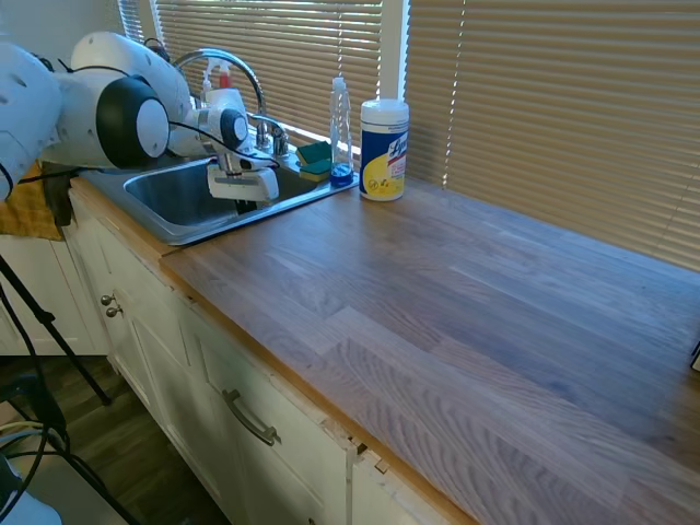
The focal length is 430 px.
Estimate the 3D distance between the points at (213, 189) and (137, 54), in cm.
52.3
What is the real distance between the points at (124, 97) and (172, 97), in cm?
17.6
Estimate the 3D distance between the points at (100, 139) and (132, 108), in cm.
5.0
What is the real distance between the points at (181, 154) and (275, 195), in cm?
21.7
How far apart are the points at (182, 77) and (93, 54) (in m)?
0.144
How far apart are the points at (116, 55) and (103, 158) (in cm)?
14.6
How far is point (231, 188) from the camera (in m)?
1.052
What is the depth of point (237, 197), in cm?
105.4
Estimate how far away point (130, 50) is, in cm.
56.4
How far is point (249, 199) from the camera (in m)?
1.038
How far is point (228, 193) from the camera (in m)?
1.064
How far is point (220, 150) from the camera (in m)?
0.896
